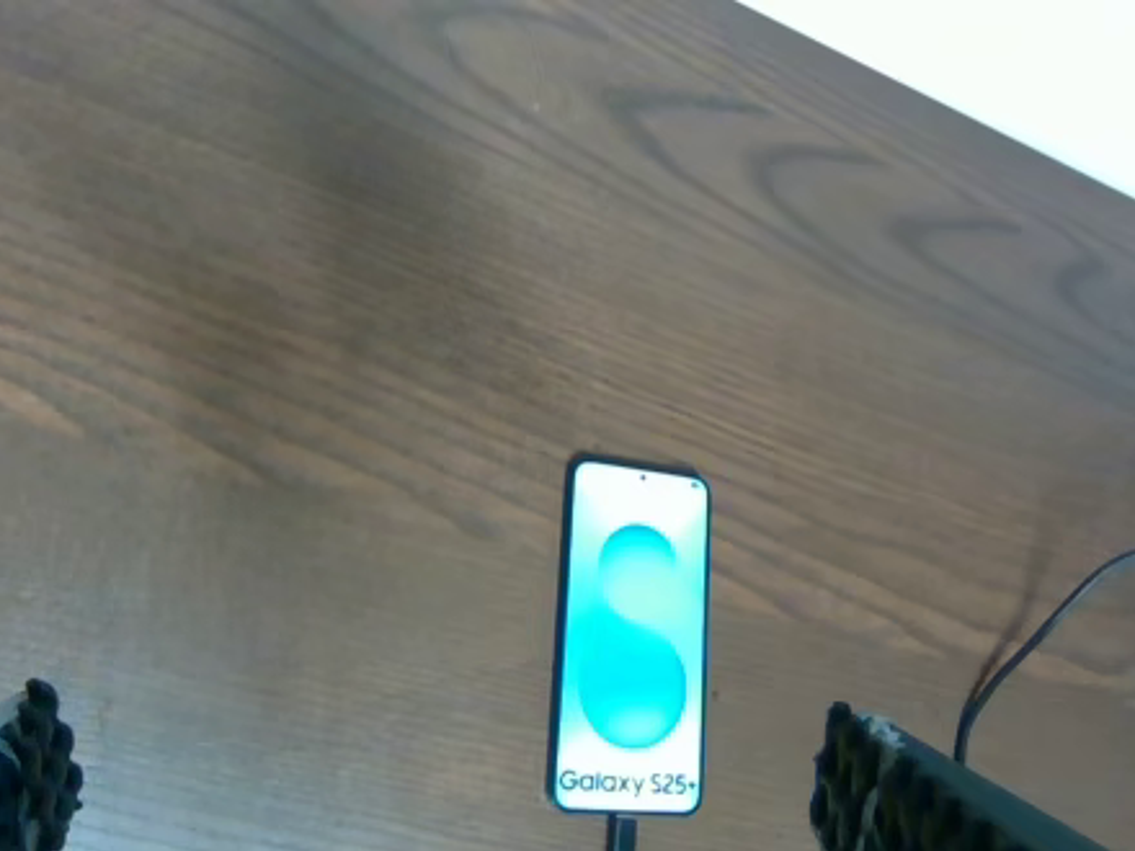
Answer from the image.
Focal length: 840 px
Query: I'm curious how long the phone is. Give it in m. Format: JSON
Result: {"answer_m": 0.16}
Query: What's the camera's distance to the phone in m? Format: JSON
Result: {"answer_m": 0.38}
